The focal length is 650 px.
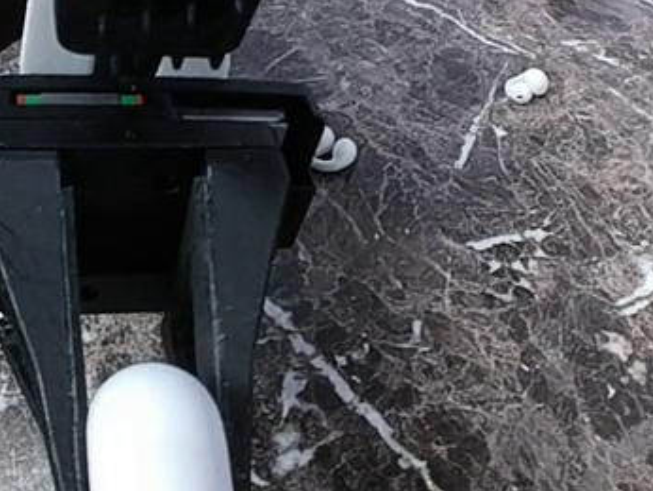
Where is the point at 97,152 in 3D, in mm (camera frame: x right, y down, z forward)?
(-49, -20, 131)

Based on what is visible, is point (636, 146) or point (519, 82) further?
point (519, 82)

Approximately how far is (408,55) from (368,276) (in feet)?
0.624

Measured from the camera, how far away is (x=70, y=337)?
11.4 centimetres

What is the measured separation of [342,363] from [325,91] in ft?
0.625

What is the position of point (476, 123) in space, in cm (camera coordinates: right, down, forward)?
(8.4, -6.6, 34.8)

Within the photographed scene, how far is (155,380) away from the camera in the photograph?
0.353 feet

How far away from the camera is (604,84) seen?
1.225ft

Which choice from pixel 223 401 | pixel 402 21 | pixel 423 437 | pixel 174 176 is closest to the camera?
pixel 223 401

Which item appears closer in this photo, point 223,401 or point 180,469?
point 180,469

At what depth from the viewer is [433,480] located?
8.25 inches

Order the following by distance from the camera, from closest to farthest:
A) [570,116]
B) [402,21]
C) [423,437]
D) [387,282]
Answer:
[423,437]
[387,282]
[570,116]
[402,21]

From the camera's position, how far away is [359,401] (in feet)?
0.766

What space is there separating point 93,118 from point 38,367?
0.057m

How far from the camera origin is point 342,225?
297mm

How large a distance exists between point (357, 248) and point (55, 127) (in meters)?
0.176

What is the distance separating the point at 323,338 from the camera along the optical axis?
0.254m

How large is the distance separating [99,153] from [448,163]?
0.739 ft

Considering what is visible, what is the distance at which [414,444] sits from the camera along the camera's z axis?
0.220m

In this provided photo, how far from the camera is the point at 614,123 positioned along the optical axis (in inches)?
13.58

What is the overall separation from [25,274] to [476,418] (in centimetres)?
16.7

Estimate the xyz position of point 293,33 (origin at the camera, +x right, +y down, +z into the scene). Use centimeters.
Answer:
(-2.1, -14.7, 43.4)
